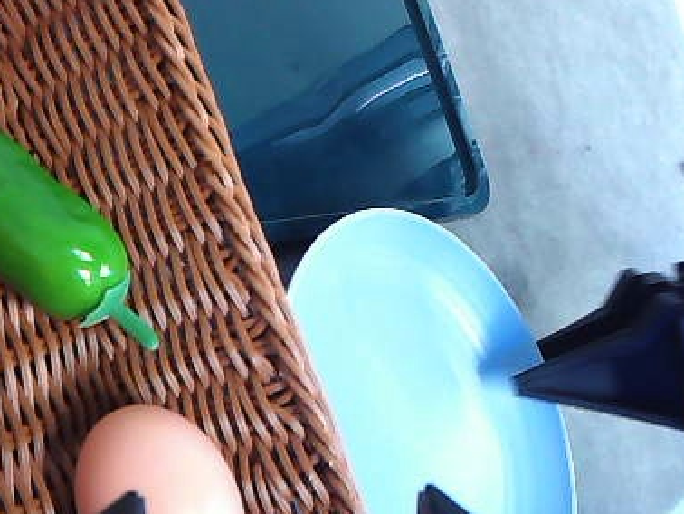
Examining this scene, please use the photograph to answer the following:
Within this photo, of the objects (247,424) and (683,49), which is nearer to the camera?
(247,424)

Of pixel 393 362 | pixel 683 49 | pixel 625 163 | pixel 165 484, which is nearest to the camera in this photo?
pixel 165 484

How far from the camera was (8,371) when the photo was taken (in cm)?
23.4

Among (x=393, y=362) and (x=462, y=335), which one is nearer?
(x=393, y=362)

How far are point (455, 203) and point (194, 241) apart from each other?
24.1cm

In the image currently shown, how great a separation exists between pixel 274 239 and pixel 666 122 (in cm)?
58.3

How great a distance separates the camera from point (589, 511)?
18.60 inches

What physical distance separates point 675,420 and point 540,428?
7.8cm

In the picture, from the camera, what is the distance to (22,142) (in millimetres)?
268

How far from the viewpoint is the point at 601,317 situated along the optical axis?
0.436 m

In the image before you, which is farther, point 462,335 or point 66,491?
point 462,335

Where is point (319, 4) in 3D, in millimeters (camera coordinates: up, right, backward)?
(131, -12, -439)

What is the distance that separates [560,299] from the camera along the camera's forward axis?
0.533 meters

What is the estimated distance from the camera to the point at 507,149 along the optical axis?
54.9 cm

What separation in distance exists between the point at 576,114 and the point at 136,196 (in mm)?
472

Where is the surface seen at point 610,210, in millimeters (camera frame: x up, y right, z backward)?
(34, 203, -642)

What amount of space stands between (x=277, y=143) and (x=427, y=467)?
164mm

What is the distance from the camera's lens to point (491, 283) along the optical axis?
43.9cm

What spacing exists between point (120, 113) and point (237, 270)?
0.208ft

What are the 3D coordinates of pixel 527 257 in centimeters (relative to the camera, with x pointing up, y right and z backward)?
(-0.1, 11.5, -52.1)

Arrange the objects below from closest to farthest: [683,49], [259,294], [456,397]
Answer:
[259,294]
[456,397]
[683,49]

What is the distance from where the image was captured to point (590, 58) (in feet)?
2.360

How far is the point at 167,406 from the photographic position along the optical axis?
25.5 cm
